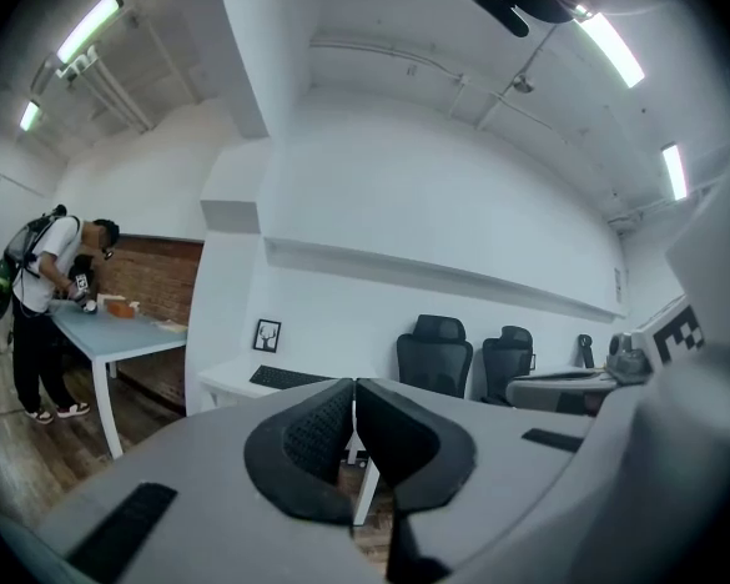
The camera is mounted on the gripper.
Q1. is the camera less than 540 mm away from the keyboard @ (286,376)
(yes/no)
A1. No

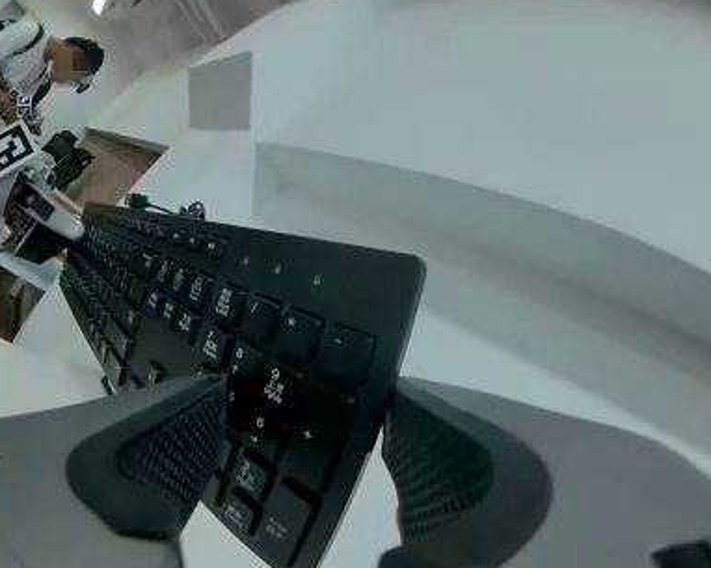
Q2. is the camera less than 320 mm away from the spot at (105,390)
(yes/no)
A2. No

